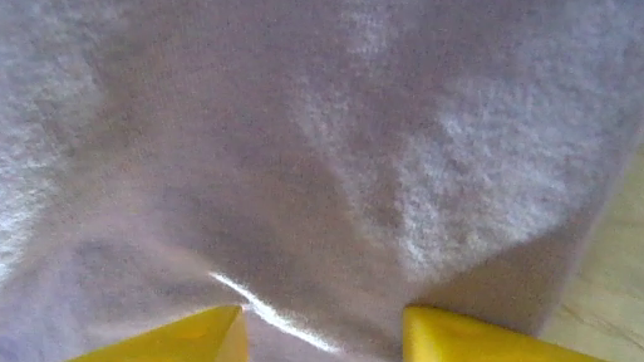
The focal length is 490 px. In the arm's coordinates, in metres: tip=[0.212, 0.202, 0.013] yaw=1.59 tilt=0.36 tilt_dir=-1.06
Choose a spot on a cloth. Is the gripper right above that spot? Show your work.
Cloth: at (329, 86)
Where the gripper would land: (332, 309)
Gap right in the image ~ -0.002 m
Gap up in the image ~ 0.047 m
Image right, in the arm's axes = (cos(yaw), sin(yaw)) = (cos(1.59), sin(1.59)) = (-0.019, 1.000)
Image up, in the arm's axes = (-sin(yaw), cos(yaw)) = (-1.000, -0.019)
Move = gap right * image right + gap up * image up = -0.002 * (-0.019, 1.000) + 0.047 * (-1.000, -0.019) = (-0.047, -0.003) m
New position = tip + move = (0.212, 0.202) + (-0.047, -0.003) = (0.165, 0.199) m
Distance to move = sqrt((-0.047)**2 + (-0.003)**2) = 0.047 m
Lined up (within 0.02 m)? 0.047 >= 0.02, so no
